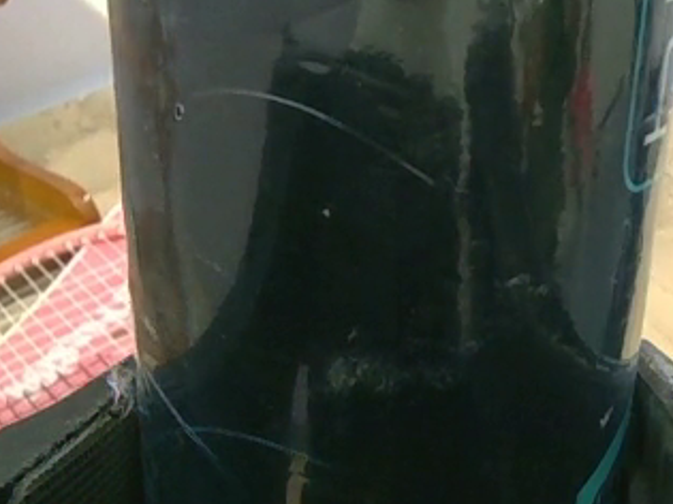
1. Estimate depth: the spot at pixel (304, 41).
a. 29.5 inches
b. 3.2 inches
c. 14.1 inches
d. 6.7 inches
b
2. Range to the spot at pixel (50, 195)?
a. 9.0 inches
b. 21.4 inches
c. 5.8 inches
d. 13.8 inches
b
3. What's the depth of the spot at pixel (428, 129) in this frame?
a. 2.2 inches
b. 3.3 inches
b
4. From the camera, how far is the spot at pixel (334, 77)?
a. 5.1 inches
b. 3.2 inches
b
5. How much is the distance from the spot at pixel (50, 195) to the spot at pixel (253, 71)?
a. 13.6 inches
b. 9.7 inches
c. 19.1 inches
c
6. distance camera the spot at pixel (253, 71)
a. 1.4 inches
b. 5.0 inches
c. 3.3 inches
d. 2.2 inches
c
